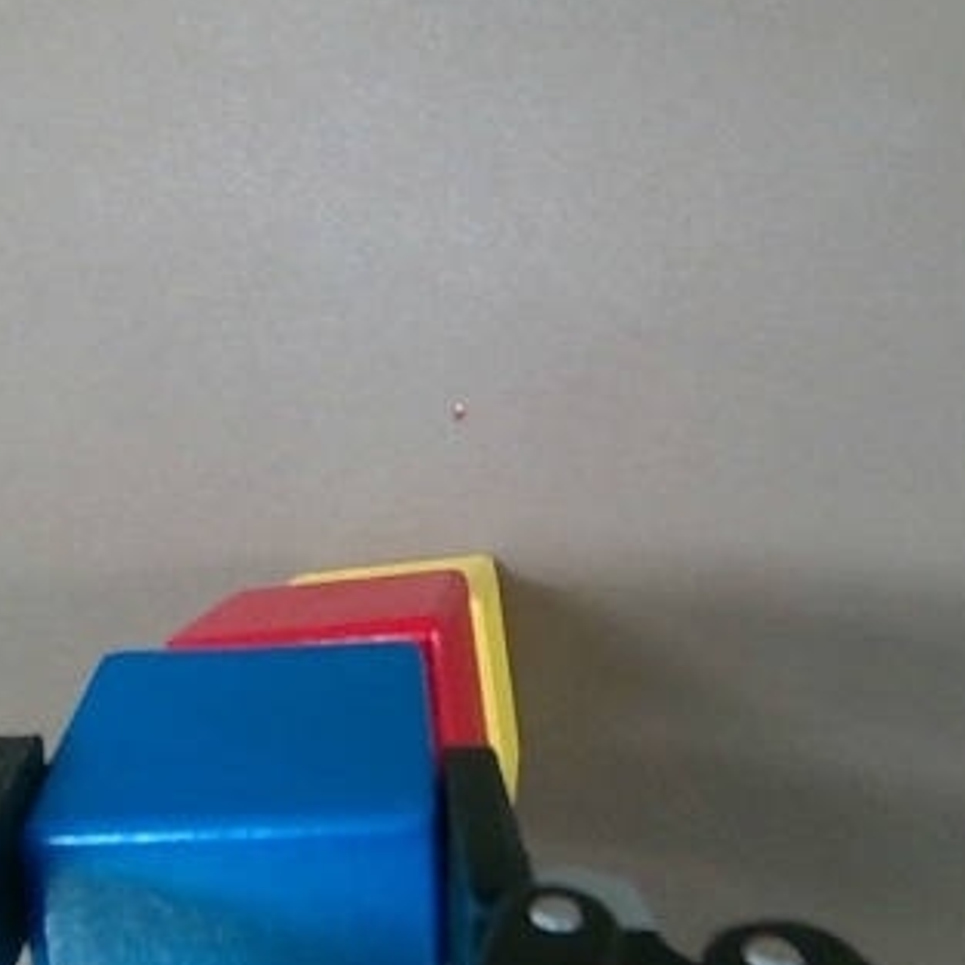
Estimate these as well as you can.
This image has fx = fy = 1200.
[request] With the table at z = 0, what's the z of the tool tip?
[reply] I'd estimate 5.2 inches.
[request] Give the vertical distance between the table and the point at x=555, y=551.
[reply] Its height is 0.0 inches.
